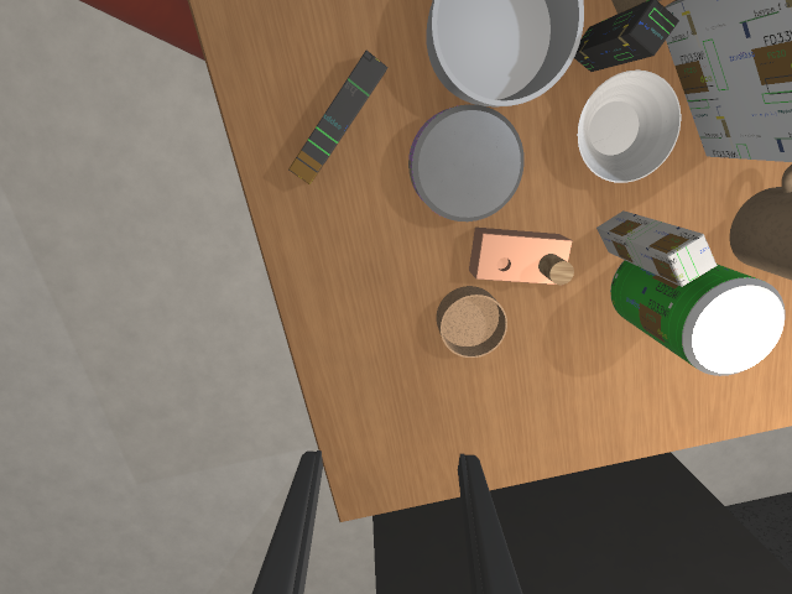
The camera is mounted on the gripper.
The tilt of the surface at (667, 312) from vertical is 0 deg.
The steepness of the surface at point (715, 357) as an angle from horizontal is 0 deg.
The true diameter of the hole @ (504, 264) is 12 millimetres.
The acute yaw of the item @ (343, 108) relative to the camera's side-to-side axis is 54 deg.
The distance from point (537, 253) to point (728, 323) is 139 millimetres.
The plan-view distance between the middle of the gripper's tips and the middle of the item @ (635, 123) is 215 millimetres.
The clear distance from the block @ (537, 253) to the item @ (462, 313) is 13 millimetres.
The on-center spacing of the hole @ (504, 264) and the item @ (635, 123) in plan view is 137 millimetres.
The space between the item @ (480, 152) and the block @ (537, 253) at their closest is 12 millimetres.
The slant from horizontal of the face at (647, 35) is 0 deg.
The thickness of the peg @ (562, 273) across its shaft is 19 millimetres.
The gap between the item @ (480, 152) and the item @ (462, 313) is 62 millimetres.
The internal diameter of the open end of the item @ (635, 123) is 78 millimetres.
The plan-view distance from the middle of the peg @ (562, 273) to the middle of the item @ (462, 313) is 80 millimetres.
